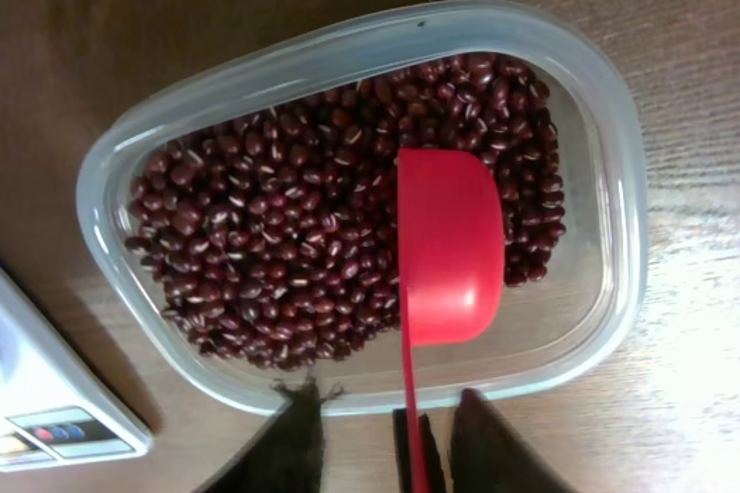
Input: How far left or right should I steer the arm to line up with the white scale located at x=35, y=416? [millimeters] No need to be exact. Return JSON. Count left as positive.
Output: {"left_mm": 230}
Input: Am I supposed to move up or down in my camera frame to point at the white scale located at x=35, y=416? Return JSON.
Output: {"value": "down"}
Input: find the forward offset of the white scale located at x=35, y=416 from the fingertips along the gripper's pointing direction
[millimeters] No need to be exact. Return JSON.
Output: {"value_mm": 143}
